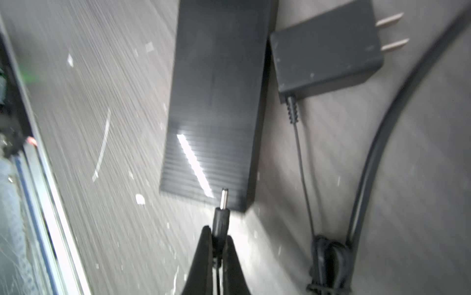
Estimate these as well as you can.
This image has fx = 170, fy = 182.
Of the two objects the pronged adapter at x=326, y=51 and the black barrel plug at x=222, y=214, the closer one to the fingertips is the black barrel plug.
direction to move the pronged adapter at x=326, y=51 to reach the flat black switch at x=216, y=89, left or right: left
Along the image's vertical axis, the flat black switch at x=216, y=89 is displaced from the black barrel plug at x=222, y=214 in this direction: up.
